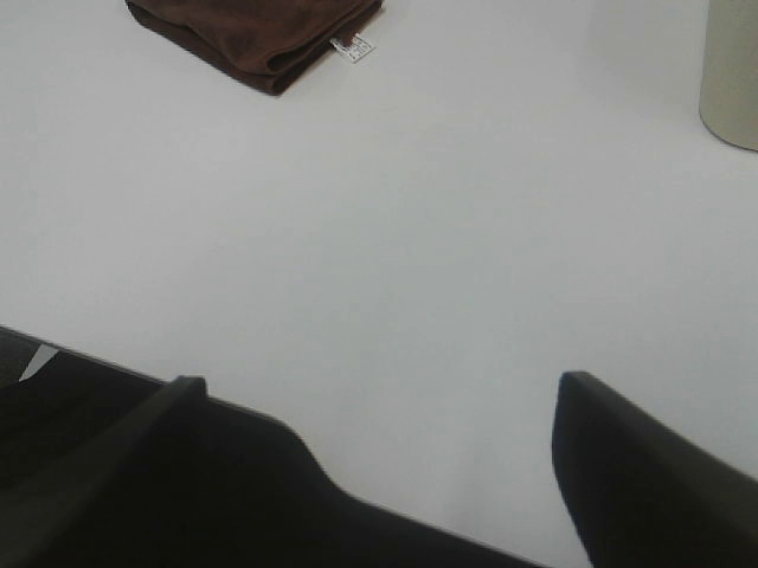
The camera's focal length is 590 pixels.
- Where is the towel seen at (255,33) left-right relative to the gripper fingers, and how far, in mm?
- My estimate is 92 mm to the left.
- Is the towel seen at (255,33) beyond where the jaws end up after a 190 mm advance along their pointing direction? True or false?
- true
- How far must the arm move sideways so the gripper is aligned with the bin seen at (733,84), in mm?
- Roughly 236 mm to the right.
